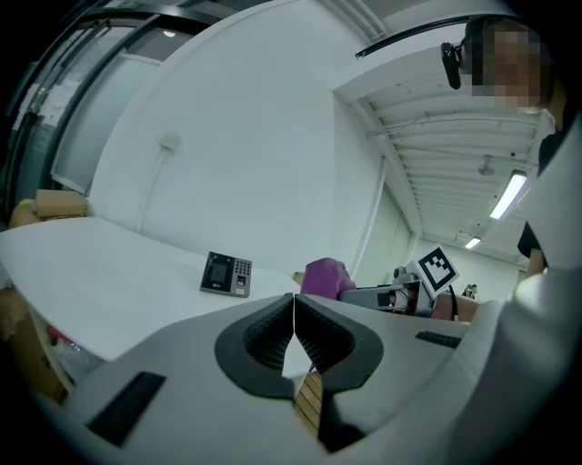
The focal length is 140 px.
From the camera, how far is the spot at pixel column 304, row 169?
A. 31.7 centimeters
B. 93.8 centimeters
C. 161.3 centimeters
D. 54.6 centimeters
B. 93.8 centimeters

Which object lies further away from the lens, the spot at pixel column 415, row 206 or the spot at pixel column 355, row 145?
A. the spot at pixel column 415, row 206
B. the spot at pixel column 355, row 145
A. the spot at pixel column 415, row 206

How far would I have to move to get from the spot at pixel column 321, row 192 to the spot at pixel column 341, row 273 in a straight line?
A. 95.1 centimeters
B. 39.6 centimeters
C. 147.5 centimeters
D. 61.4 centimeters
A. 95.1 centimeters

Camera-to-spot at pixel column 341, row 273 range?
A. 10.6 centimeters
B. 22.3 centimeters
B. 22.3 centimeters

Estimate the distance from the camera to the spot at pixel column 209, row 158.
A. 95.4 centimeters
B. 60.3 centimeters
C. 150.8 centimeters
B. 60.3 centimeters

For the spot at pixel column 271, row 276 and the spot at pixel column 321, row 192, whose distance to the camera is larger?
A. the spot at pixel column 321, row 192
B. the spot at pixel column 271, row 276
A. the spot at pixel column 321, row 192

